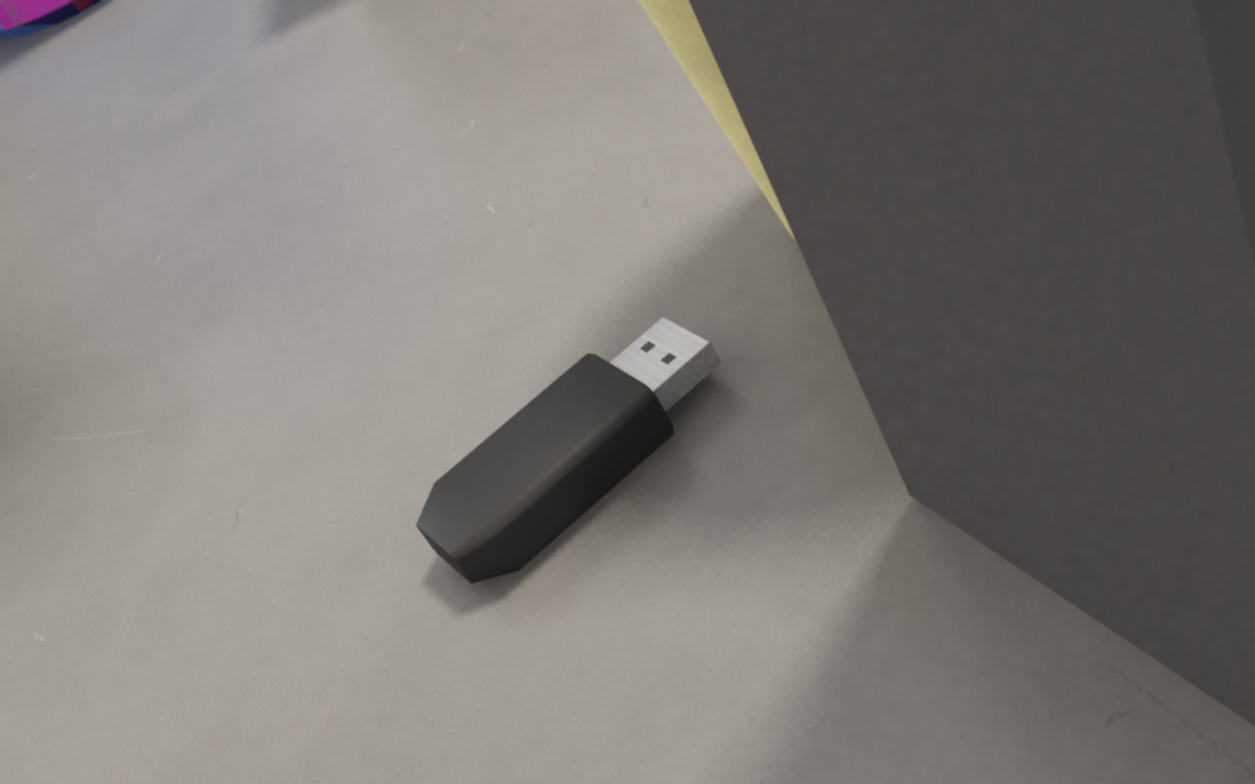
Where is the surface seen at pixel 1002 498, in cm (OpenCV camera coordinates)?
(4.1, 1.2, 18.2)

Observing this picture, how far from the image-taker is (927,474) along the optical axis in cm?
19.7

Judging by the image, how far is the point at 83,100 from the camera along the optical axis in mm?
429

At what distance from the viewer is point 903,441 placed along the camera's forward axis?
0.644 ft

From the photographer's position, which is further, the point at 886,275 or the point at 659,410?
the point at 659,410

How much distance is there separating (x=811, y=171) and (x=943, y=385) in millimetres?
27

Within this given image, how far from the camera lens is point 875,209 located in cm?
15.9

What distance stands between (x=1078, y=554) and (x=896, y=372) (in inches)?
1.09

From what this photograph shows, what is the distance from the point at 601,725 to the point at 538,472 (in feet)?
0.13

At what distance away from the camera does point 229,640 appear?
0.24 metres

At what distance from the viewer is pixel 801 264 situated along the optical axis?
25.3cm

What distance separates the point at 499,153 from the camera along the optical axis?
0.32 metres

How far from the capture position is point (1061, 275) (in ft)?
0.45

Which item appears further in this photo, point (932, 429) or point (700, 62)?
point (700, 62)

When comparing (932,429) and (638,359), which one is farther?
(638,359)

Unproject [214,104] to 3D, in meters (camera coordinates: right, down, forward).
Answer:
(-0.098, -0.068, 0.392)

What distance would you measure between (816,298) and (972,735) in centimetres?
8.4

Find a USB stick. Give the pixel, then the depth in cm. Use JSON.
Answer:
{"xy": [562, 453], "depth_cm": 22.7}
